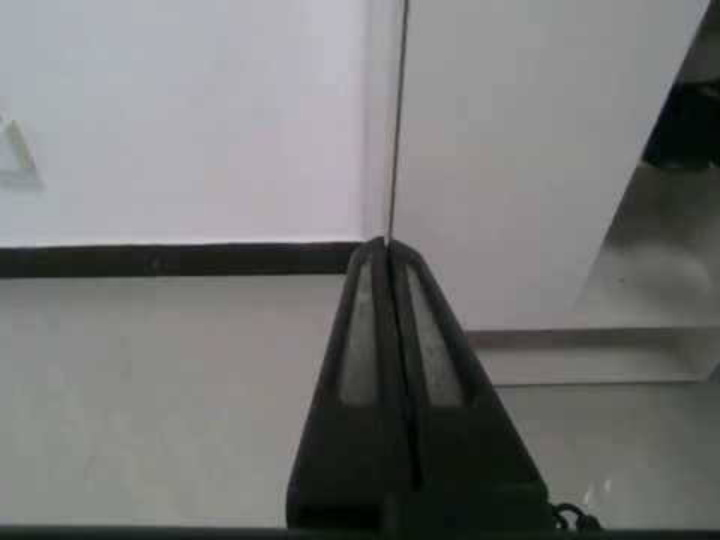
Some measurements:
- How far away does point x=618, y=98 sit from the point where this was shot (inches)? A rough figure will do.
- 15 in
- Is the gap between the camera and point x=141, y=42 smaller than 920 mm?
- Yes
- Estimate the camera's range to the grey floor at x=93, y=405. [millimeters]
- 606 mm
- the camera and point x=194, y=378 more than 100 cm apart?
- No
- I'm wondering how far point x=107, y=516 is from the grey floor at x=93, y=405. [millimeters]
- 152 mm
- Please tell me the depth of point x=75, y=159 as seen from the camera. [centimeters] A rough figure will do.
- 64 cm
